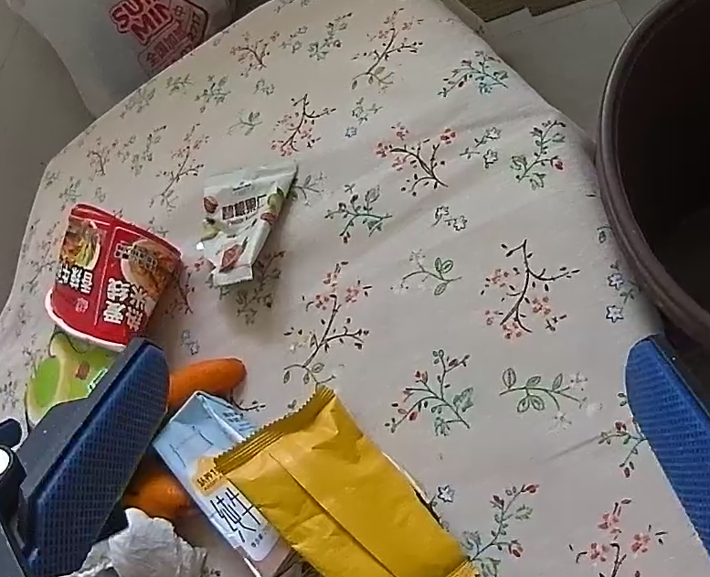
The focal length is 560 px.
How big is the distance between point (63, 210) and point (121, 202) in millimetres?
106

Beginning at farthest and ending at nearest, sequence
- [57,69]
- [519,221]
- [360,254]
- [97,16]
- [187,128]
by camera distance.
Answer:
[57,69], [97,16], [187,128], [360,254], [519,221]

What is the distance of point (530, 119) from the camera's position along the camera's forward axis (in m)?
0.33

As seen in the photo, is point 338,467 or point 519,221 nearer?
point 338,467

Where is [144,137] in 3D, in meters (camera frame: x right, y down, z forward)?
(-0.205, -0.138, 0.505)

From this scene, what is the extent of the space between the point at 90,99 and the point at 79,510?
3.188 ft

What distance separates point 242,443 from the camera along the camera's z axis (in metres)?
0.29

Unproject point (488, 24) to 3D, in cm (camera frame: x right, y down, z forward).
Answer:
(17.8, -35.2, 68.5)

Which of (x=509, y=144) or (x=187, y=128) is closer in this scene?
(x=509, y=144)

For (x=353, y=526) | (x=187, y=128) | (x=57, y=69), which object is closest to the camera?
(x=353, y=526)

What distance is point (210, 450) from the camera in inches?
12.71

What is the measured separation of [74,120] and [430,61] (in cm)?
76.3

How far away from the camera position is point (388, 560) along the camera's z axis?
0.25 metres

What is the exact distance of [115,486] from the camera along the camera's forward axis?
3.68 inches

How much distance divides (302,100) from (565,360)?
0.918 ft

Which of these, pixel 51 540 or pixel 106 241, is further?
pixel 106 241

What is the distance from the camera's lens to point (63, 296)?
0.37 m

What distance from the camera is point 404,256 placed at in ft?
1.10

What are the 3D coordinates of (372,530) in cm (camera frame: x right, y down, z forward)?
(0.6, 12.0, 26.1)

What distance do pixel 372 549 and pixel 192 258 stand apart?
0.26 meters

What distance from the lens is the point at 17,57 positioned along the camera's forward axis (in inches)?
30.19

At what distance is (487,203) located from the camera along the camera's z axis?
1.058ft

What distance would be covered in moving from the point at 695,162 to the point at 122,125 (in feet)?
1.81
